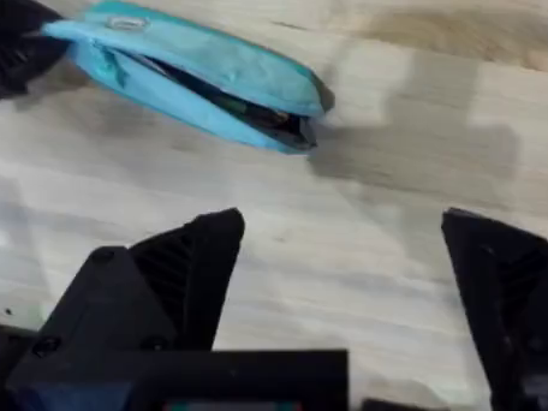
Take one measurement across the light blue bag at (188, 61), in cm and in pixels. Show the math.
Actual size ≈ 8.1 cm
Edge pixels: (168, 113), (202, 27)
Size in pixels = √((202 - 168)² + (113 - 27)²) = 92 px
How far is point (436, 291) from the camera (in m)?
0.47
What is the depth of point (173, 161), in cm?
44.6
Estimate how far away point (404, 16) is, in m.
0.40
